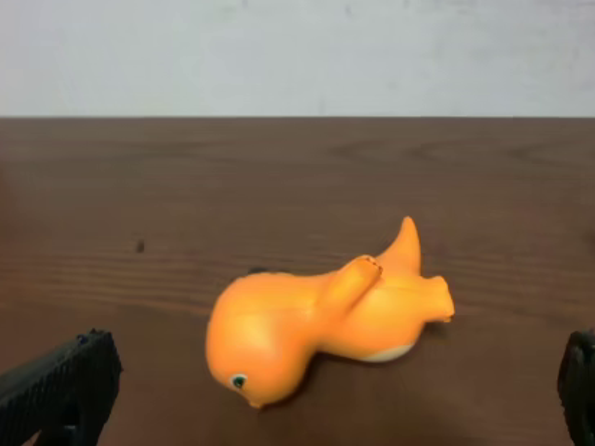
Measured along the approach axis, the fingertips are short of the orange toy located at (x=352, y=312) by 0.125 m.
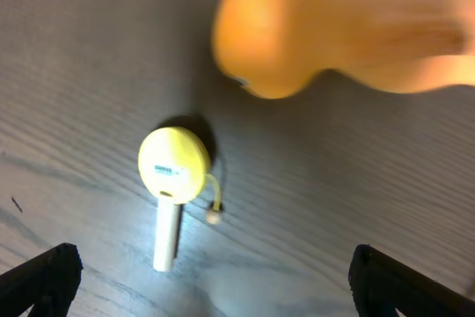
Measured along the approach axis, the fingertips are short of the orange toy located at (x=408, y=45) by 0.051 m.
